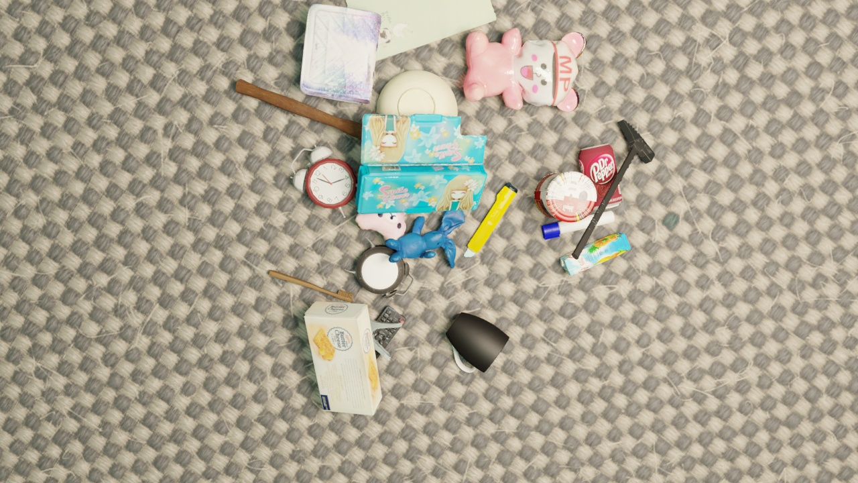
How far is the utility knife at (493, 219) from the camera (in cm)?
115.9
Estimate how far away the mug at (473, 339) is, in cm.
115.9
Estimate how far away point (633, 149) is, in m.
1.045
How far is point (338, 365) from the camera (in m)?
1.093
